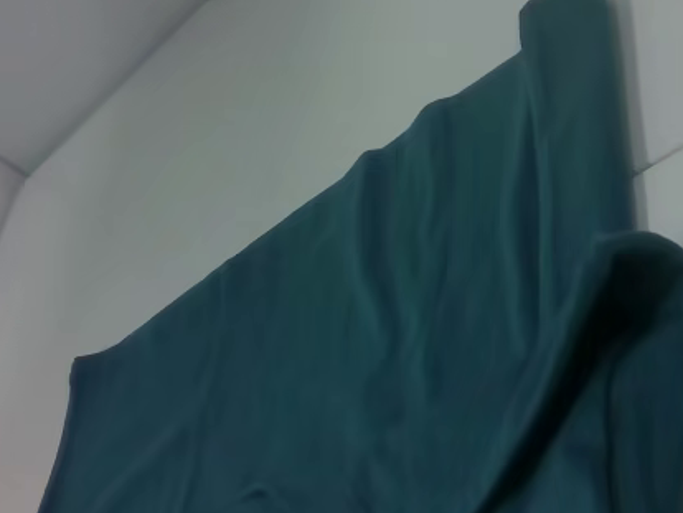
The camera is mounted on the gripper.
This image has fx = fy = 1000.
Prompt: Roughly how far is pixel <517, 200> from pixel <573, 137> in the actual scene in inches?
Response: 1.6

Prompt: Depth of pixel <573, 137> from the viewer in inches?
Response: 17.0

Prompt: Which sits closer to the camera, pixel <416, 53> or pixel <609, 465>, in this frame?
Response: pixel <609, 465>

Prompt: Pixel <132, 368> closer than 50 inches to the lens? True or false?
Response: true

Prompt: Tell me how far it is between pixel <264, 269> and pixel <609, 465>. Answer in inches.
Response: 13.9

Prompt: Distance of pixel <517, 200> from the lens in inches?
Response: 17.9

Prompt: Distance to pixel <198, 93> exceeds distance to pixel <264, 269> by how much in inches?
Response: 11.9

